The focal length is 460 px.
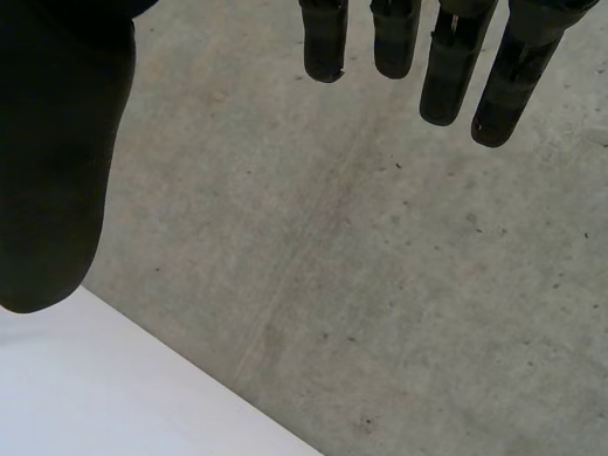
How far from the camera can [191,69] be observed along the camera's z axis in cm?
80.7

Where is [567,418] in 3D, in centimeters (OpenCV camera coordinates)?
(33.8, 24.3, 57.8)

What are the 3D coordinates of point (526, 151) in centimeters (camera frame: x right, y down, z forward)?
(30.4, -10.5, 62.9)

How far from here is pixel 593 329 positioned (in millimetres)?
581

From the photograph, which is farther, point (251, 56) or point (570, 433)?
point (251, 56)

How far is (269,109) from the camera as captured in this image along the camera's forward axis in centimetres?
75.3

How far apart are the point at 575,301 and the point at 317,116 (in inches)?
17.65

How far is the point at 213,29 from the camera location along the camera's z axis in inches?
31.58

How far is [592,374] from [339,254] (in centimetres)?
36.5

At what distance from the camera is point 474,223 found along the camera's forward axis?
2.096 feet

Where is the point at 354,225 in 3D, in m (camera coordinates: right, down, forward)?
(0.076, -0.004, 0.690)

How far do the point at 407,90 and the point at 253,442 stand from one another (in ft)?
1.785

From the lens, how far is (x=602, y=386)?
1.872 ft

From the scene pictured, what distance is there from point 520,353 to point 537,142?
286mm

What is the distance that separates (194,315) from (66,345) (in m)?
0.201

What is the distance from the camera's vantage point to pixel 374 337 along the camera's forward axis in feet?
2.173

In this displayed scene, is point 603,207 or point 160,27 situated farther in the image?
point 160,27

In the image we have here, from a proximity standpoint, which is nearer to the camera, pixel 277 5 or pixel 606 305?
pixel 606 305

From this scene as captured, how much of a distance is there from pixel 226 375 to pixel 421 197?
0.408 m

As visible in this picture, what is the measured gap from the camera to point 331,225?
2.298ft

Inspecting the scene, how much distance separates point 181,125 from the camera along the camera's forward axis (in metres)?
0.800
